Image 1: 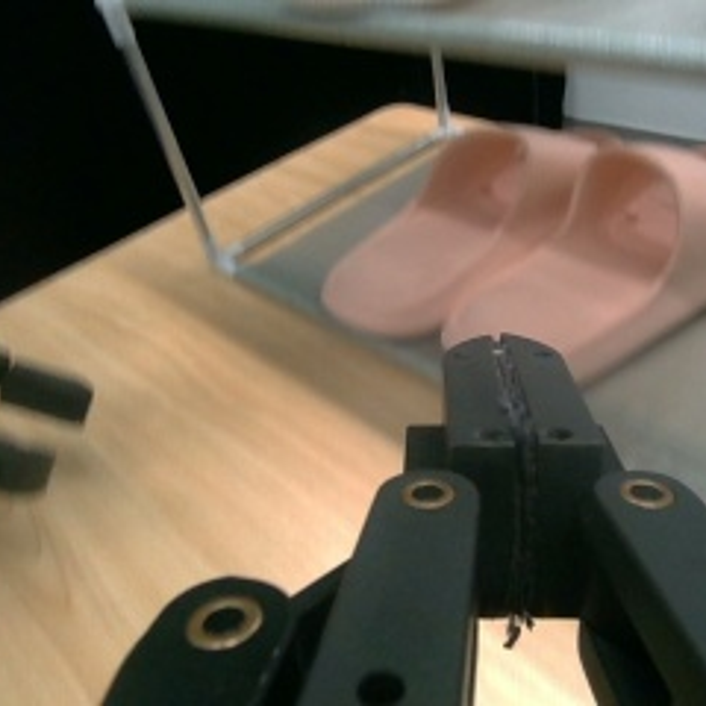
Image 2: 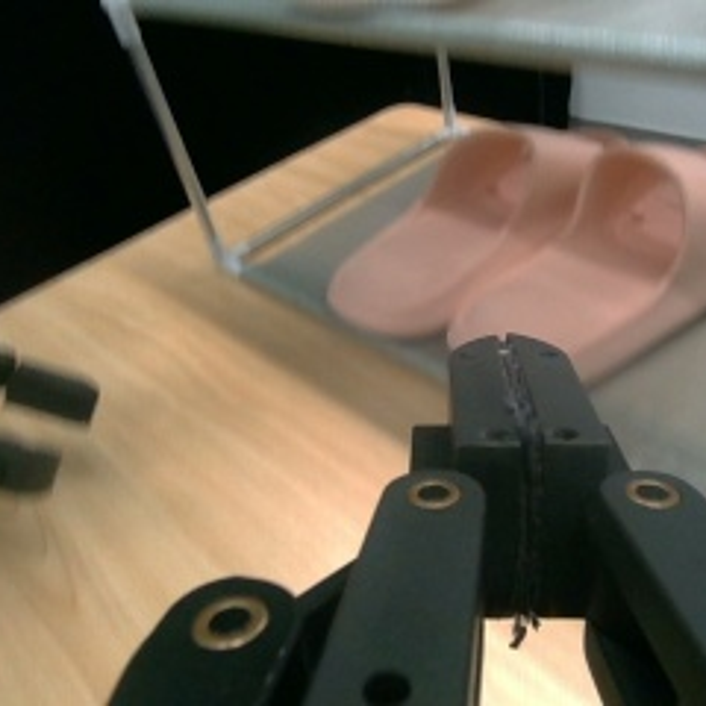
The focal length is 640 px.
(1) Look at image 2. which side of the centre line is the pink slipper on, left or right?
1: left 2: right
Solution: 2
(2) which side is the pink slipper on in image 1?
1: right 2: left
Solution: 1
